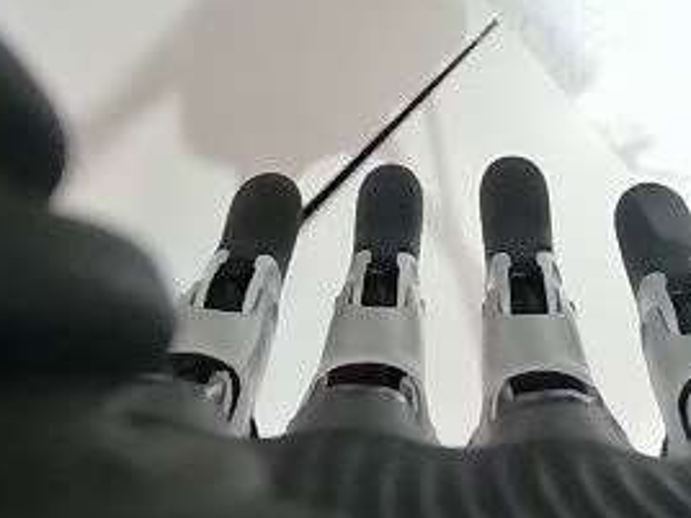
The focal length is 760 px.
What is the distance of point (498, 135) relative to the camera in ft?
1.09

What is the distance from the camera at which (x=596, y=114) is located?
541 millimetres

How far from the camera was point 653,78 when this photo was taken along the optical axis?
1.702 feet

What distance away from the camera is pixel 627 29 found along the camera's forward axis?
51.2 cm
